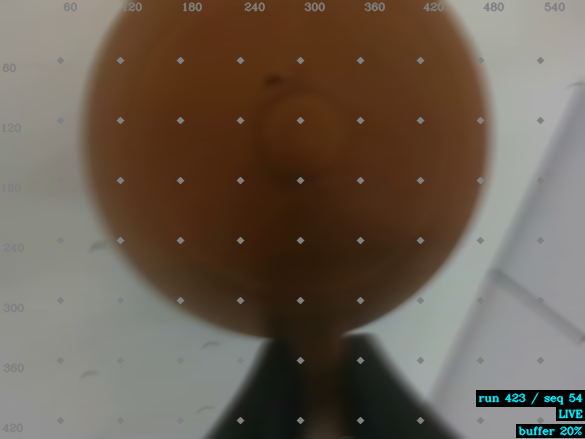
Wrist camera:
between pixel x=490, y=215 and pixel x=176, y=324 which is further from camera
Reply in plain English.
Ranking pixel x=490, y=215 and pixel x=176, y=324 by depth, the farther comes out as pixel x=490, y=215.

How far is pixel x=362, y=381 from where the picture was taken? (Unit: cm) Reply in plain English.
The camera is separated from pixel x=362, y=381 by 9.4 centimetres.

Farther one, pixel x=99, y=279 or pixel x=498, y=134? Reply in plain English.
Seen from the camera, of pixel x=99, y=279 and pixel x=498, y=134 the further one is pixel x=498, y=134.

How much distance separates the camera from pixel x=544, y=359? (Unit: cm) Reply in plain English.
The camera sees pixel x=544, y=359 at a depth of 47.8 centimetres.

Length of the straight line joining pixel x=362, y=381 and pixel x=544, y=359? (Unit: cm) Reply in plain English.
The Euclidean distance from pixel x=362, y=381 to pixel x=544, y=359 measures 44.2 centimetres.

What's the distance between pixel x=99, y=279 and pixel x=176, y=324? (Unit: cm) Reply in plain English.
The actual distance between pixel x=99, y=279 and pixel x=176, y=324 is close to 5.6 centimetres.

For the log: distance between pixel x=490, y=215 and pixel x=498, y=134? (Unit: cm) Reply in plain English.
The straight-line distance between pixel x=490, y=215 and pixel x=498, y=134 is 7.7 centimetres.

